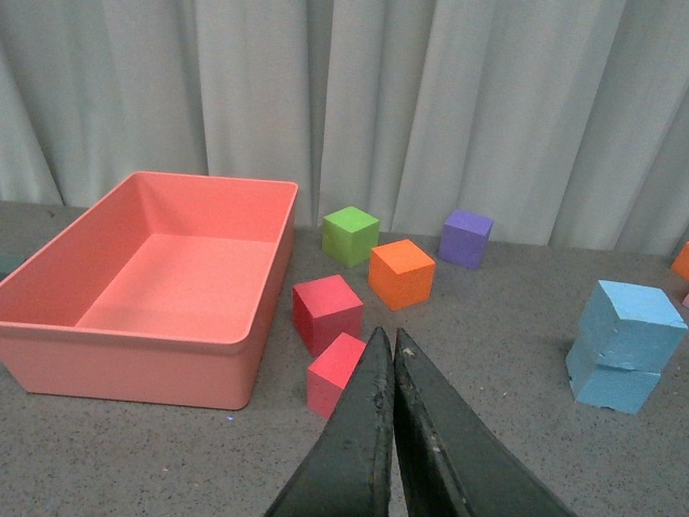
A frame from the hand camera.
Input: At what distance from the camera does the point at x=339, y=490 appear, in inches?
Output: 2.3 in
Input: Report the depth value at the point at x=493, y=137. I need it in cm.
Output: 63.4 cm
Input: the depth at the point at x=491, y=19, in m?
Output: 0.546 m
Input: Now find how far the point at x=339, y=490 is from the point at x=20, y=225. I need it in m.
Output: 0.813 m
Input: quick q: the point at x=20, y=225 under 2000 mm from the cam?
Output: Yes
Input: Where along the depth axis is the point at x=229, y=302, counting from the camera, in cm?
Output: 54.8 cm
